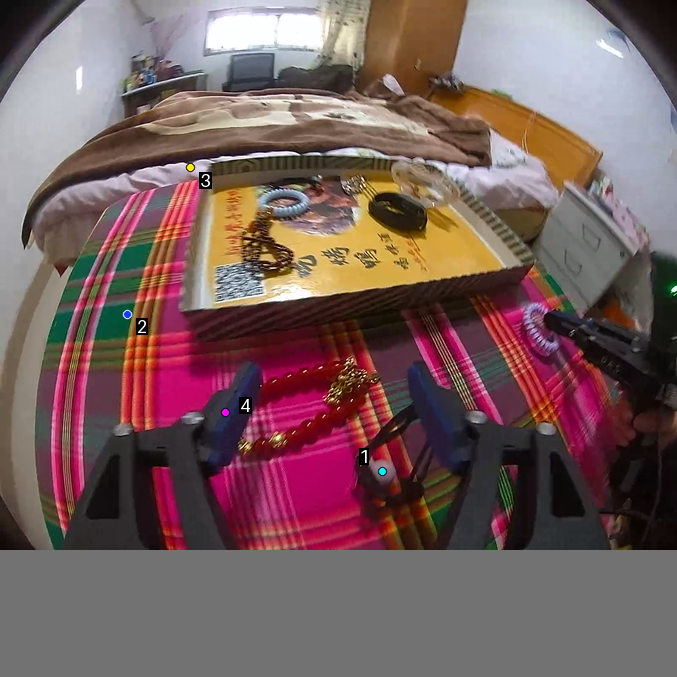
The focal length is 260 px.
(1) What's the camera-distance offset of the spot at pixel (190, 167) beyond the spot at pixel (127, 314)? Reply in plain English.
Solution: I'd say 27.1 cm.
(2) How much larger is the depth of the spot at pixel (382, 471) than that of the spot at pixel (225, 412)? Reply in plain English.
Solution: Around 3.4 cm, I think.
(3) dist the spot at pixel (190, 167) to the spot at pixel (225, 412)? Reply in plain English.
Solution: Straight line: 53.3 cm.
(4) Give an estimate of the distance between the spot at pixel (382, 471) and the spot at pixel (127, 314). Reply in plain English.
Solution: Close to 20.6 cm.
